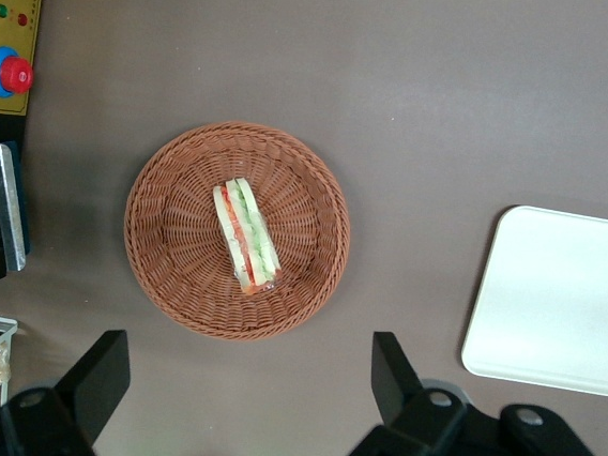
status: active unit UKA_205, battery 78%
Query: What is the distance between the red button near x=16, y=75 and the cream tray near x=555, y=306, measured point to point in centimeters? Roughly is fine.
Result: 78 centimetres
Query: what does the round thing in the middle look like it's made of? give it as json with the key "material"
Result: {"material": "wicker"}
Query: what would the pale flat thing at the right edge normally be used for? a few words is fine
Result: carrying or holding items
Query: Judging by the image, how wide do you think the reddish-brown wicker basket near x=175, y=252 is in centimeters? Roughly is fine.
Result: 29 centimetres
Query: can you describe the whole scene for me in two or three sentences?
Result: a wrapped sandwich sits in a round woven basket on a plain grey surface, with a pale rounded-corner tray off to the right. part of a yellow panel with a big red knob or button shows at the top left. two black gripper fingers poke in from the bottom.
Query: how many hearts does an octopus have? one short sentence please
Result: an octopus has three hearts.
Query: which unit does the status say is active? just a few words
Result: UKA_205
